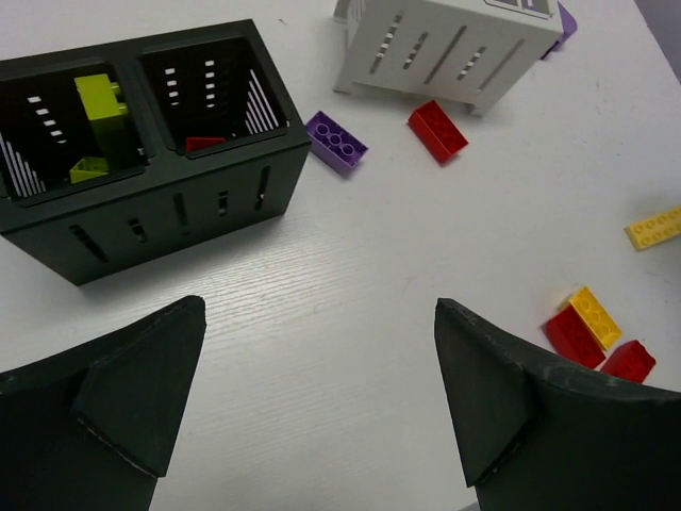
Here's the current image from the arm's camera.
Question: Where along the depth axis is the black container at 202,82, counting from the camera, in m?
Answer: About 0.319 meters.

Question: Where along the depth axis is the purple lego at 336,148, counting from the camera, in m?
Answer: About 0.421 meters.

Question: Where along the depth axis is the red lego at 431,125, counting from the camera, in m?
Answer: About 0.463 meters.

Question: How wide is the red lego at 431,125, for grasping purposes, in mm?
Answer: Around 40 millimeters across.

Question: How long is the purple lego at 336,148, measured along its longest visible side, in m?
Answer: About 0.063 meters, I think.

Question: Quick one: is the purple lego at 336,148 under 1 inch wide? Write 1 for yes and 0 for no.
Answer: 0

